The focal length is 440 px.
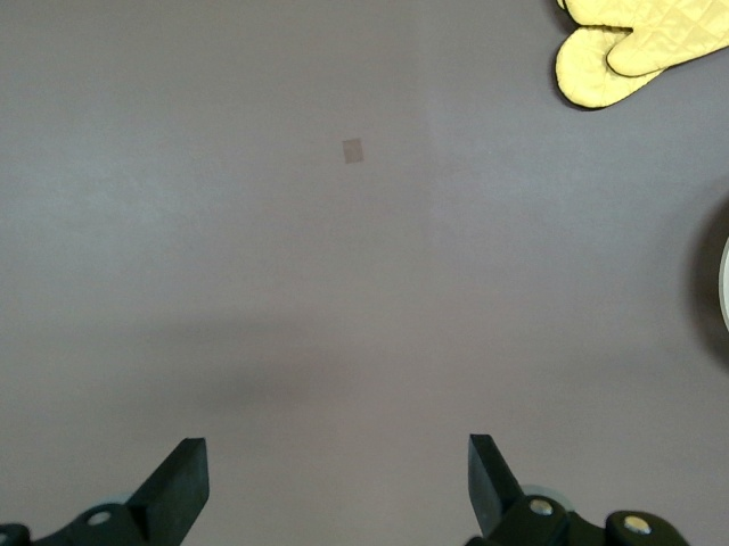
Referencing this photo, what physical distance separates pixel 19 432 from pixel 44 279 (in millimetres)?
225

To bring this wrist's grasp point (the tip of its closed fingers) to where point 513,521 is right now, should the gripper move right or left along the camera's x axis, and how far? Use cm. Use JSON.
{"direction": "right", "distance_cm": 4.3}

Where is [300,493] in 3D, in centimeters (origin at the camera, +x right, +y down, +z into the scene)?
(-9.5, 30.2, 61.5)

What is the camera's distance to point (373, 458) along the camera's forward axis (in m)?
0.607

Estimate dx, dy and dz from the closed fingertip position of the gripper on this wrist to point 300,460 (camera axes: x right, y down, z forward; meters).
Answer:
(-0.084, 0.191, 0.446)

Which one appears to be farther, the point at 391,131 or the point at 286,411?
the point at 286,411

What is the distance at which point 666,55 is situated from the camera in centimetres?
51.9

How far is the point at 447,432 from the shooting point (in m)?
0.599

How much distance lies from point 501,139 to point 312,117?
242 mm

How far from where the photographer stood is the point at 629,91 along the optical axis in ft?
1.752

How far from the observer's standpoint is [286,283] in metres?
0.585

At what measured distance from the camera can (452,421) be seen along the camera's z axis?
59.7 cm

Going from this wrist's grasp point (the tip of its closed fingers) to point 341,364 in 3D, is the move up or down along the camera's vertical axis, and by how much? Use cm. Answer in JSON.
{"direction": "down", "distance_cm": 5.4}

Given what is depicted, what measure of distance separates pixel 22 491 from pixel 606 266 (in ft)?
2.850

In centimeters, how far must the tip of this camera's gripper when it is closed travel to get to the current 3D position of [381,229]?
42.9

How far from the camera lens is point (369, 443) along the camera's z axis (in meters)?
0.604

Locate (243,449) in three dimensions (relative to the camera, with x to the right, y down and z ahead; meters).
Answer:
(-0.174, 0.240, 0.611)

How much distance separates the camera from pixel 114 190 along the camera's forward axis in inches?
22.86

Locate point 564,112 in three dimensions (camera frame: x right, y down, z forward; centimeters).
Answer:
(24.7, -20.9, 55.1)

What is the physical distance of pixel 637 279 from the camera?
1.869 ft

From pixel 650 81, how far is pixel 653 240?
19.8cm

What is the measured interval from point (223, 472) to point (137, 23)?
0.608 metres

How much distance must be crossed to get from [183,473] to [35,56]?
668 mm
